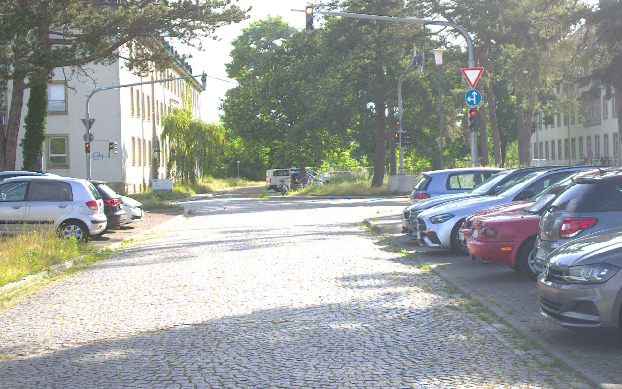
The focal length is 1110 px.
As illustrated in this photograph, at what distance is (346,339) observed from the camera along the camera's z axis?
997 cm

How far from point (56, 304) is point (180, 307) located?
184cm

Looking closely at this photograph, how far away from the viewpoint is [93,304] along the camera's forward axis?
42.8 feet

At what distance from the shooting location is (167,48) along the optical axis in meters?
46.2

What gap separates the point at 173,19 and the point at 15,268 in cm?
2756

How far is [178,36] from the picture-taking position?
135ft

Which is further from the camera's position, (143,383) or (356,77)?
(356,77)

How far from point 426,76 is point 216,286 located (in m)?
51.3

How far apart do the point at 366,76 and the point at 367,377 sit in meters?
60.4

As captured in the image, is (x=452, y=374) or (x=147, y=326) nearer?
(x=452, y=374)

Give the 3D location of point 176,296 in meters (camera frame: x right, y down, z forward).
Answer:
(-1.60, 1.27, 13.37)

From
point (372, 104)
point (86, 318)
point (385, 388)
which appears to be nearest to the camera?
point (385, 388)

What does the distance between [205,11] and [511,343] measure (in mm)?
34318

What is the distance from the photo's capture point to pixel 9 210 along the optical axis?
77.1 feet

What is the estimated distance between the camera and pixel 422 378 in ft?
26.6

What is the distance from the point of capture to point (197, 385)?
7.77m

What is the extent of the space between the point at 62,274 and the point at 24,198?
603cm

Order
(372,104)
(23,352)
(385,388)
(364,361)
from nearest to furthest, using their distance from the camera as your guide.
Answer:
(385,388) → (364,361) → (23,352) → (372,104)

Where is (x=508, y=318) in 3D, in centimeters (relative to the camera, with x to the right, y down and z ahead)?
(206, 131, 1148)

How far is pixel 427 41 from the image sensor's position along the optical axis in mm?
61443

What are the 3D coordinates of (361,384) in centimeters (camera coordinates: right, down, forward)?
(37, 136, 784)

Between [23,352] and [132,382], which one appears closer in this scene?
[132,382]

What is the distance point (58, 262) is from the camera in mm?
18442
